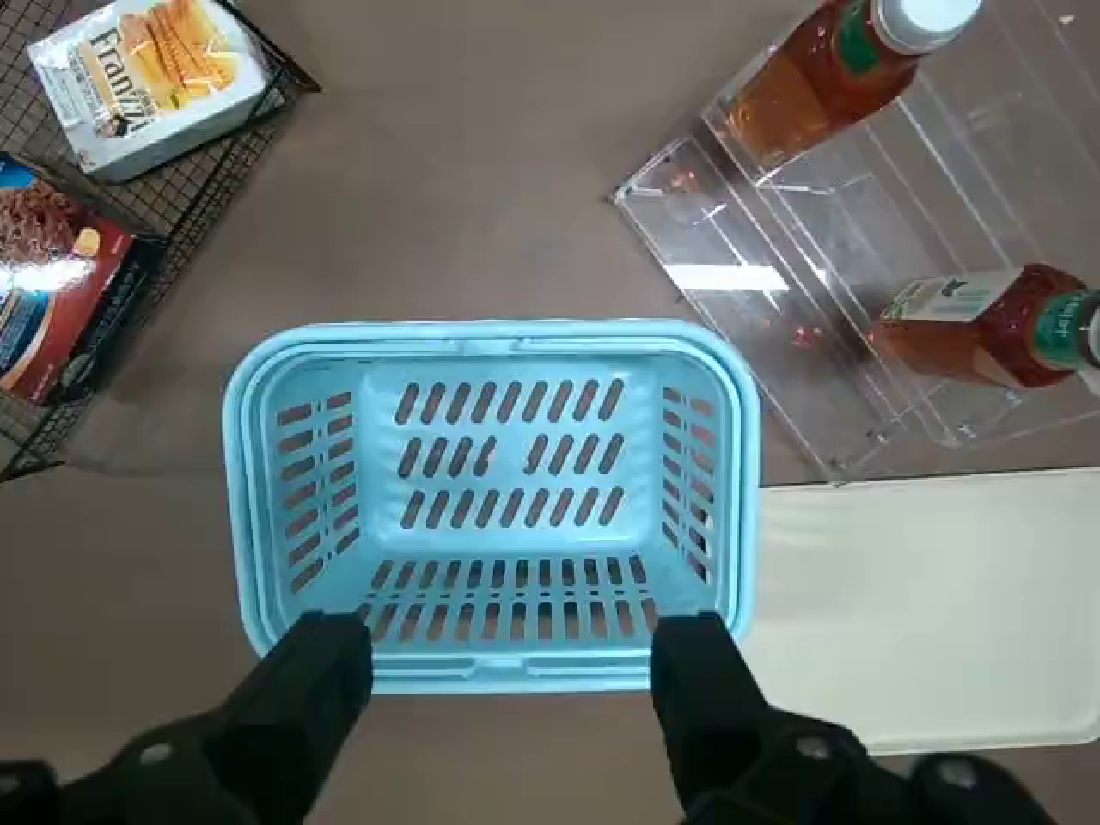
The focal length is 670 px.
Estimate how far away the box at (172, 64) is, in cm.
51.4
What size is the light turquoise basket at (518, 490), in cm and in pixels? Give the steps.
Real size ≈ 31.9 cm
Opposite edges: (231, 507), (757, 507)
Apparent size = 757 - 231 = 526 px
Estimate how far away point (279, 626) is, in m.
0.421
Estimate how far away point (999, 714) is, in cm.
62.0
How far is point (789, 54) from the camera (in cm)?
34.9
